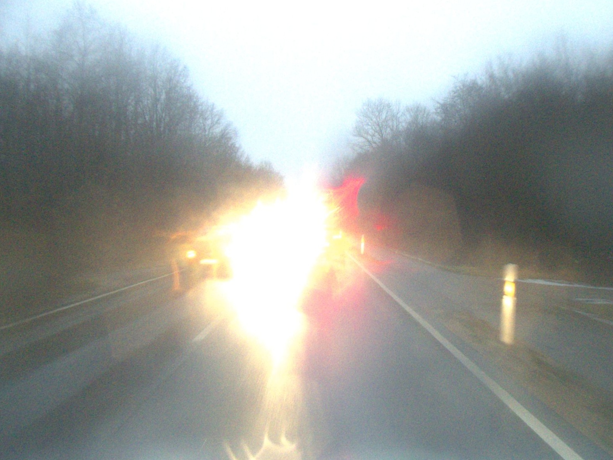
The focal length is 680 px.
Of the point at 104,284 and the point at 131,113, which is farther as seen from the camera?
the point at 131,113

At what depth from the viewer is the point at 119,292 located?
1694 centimetres

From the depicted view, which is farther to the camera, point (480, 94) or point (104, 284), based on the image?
point (480, 94)

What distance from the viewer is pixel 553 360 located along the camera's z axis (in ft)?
28.3

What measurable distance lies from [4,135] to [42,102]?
12896 millimetres

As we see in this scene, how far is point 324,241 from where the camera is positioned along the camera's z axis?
24299mm

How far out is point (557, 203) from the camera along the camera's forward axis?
95.3ft

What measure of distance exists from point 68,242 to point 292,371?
30.9 meters

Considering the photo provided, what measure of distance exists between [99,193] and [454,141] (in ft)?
65.7

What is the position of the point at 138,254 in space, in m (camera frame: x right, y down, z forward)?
(-9.79, 1.34, 39.82)

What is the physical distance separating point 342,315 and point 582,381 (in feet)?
56.0

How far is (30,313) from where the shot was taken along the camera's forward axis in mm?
13093

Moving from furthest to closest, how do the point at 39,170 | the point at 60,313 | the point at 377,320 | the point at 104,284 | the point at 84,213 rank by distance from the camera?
the point at 84,213 → the point at 39,170 → the point at 104,284 → the point at 60,313 → the point at 377,320

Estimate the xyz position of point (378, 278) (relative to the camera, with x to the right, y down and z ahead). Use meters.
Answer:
(2.15, 1.38, 20.10)

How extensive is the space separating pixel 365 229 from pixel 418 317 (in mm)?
27106

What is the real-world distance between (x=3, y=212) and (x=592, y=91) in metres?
23.1

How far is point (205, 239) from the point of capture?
22.2 meters

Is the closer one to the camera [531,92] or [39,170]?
[531,92]

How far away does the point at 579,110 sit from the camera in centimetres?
2570

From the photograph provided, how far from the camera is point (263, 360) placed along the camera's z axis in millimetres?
7858

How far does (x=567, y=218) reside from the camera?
94.7 feet

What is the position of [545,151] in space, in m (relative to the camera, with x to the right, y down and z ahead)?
(10.83, -3.38, 30.17)

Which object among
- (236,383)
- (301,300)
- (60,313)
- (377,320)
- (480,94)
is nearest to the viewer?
(236,383)
